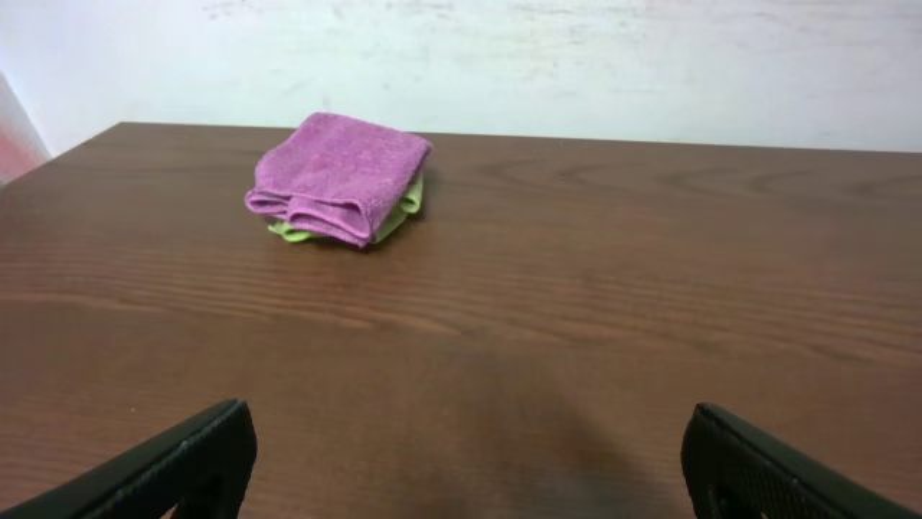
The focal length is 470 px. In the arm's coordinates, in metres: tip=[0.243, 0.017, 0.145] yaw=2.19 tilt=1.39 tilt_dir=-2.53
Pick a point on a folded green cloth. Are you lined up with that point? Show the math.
Folded green cloth: at (392, 224)
Going straight down, the gripper lands: below the picture
Offset right in the picture ~ -0.062 m
Offset up in the picture ~ 0.291 m
Picture right, in the arm's axes = (cos(yaw), sin(yaw)) = (cos(2.19), sin(2.19)) = (-0.580, 0.814)
Picture up, in the arm's axes = (-sin(yaw), cos(yaw)) = (-0.814, -0.580)
Move = offset right * picture right + offset up * picture up = -0.062 * (-0.580, 0.814) + 0.291 * (-0.814, -0.580) = (-0.201, -0.219) m
Goal = tip + move = (0.243, 0.017) + (-0.201, -0.219) = (0.042, -0.202) m
Distance to move = sqrt((-0.201)**2 + (-0.219)**2) = 0.297 m
Lined up (within 0.02 m)? 0.297 >= 0.02, so no
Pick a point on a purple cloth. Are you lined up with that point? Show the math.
Purple cloth: at (339, 172)
Going straight down, the gripper lands: below the picture
Offset right in the picture ~ -0.107 m
Offset up in the picture ~ 0.308 m
Picture right, in the arm's axes = (cos(yaw), sin(yaw)) = (cos(2.19), sin(2.19)) = (-0.580, 0.814)
Picture up, in the arm's axes = (-sin(yaw), cos(yaw)) = (-0.814, -0.580)
Move = offset right * picture right + offset up * picture up = -0.107 * (-0.580, 0.814) + 0.308 * (-0.814, -0.580) = (-0.189, -0.266) m
Goal = tip + move = (0.243, 0.017) + (-0.189, -0.266) = (0.054, -0.249) m
Distance to move = sqrt((-0.189)**2 + (-0.266)**2) = 0.326 m
Lined up (within 0.02 m)? 0.326 >= 0.02, so no
